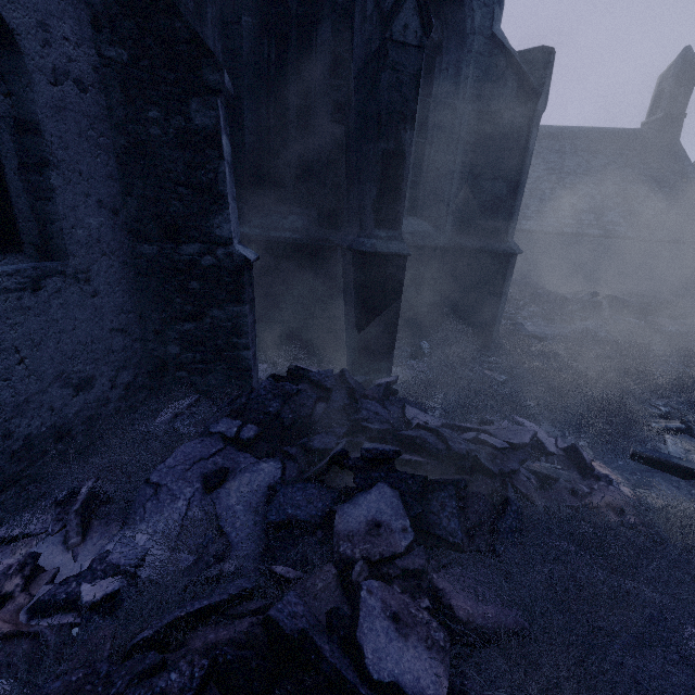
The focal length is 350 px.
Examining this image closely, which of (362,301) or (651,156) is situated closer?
(362,301)

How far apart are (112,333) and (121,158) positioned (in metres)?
1.84

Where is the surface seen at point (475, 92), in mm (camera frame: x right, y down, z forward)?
(2272, -4534, 6188)

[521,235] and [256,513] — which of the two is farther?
[521,235]

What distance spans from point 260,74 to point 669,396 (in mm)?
8439

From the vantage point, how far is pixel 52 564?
264 cm

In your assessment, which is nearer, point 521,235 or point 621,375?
point 621,375

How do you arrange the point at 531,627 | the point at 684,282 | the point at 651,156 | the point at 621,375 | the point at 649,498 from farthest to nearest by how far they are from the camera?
1. the point at 651,156
2. the point at 684,282
3. the point at 621,375
4. the point at 649,498
5. the point at 531,627

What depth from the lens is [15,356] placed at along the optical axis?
283cm

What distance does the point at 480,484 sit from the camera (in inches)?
125

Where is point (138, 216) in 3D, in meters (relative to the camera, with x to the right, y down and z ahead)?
(-2.30, -1.44, 3.82)

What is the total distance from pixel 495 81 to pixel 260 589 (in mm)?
8020

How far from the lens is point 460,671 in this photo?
1.97 m

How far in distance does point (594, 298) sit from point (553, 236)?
7614 mm

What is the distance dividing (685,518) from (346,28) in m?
7.23

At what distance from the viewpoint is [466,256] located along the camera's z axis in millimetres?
7000

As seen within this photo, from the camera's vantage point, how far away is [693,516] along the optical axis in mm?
3328

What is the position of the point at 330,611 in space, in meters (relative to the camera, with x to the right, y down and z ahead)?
(-0.09, 1.48, 1.94)

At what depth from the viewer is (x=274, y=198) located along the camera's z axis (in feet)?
20.5

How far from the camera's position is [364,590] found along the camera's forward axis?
2053 mm

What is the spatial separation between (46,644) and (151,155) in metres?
4.08

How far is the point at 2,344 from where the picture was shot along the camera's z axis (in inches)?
107

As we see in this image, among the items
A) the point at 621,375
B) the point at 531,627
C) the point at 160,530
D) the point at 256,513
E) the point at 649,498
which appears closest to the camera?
the point at 531,627
